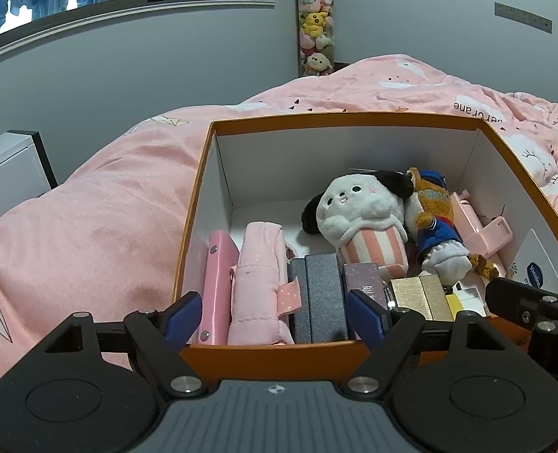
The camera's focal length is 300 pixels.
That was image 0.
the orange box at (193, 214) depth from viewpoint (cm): 20.1
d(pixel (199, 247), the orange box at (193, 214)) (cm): 2.4
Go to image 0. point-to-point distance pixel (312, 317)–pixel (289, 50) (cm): 231.3
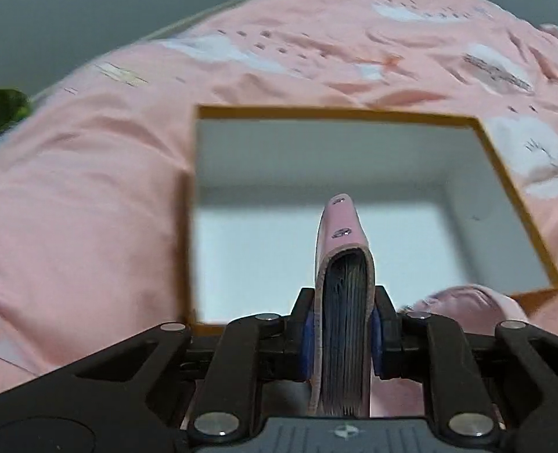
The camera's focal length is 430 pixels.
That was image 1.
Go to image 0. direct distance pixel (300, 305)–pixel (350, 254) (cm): 10.4
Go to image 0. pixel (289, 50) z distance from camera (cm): 201.2
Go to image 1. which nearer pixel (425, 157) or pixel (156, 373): pixel (156, 373)
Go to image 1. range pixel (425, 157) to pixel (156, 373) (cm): 43.7
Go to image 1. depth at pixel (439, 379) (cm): 7.2
